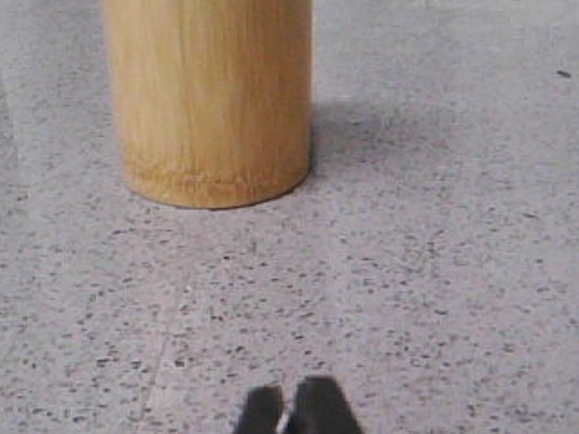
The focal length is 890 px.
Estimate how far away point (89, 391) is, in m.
0.244
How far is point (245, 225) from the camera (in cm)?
33.0
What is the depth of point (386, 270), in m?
0.301
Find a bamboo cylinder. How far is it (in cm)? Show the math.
Position in the image: (199, 15)
Edge pixels: (104, 18), (312, 18)
Apparent span = 312 - 104 = 208 px
Real span ≈ 7.7 cm
Distance = focal length · real span / apparent span = 890 · 7.7 / 208 = 32.9 cm
